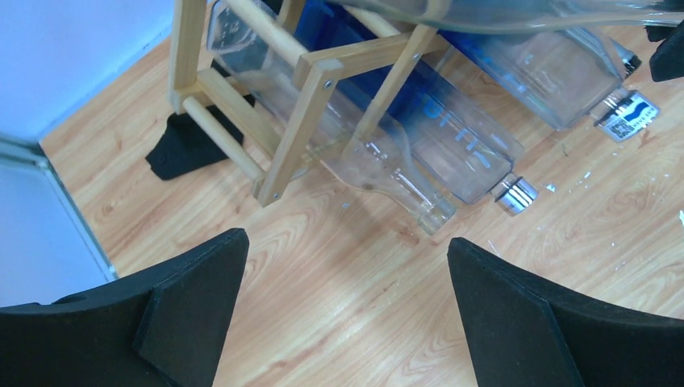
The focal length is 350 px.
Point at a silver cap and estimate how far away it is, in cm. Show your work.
Pixel: (516, 197)
Endpoints: (505, 209), (530, 184)
Apparent size = sqrt((530 - 505)**2 + (209 - 184)**2) = 35 px
Actual size ~ 3.0 cm
Depth = focal length * actual size / apparent size = 350 * 3.0 / 35 = 30.0 cm
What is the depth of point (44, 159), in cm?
50.4
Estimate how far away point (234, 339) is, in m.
0.413
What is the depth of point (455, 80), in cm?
42.2
